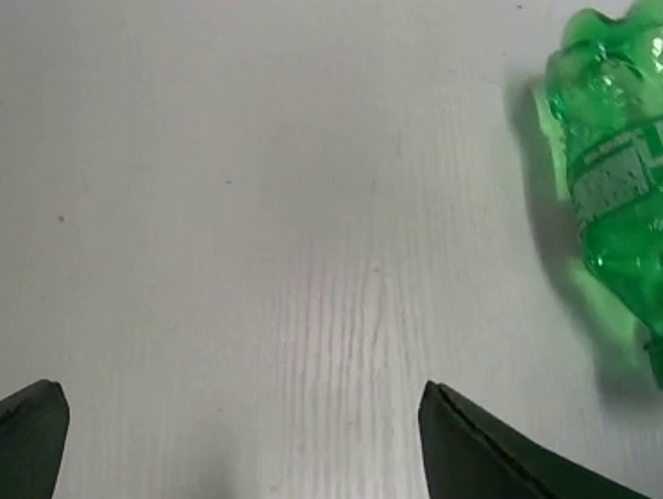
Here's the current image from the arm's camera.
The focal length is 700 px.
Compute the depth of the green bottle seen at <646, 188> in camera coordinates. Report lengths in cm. 27 cm
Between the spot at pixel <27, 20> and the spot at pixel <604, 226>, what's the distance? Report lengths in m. 0.26 m
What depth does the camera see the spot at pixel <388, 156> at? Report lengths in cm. 32 cm
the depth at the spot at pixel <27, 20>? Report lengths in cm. 31 cm
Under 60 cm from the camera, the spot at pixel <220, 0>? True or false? true
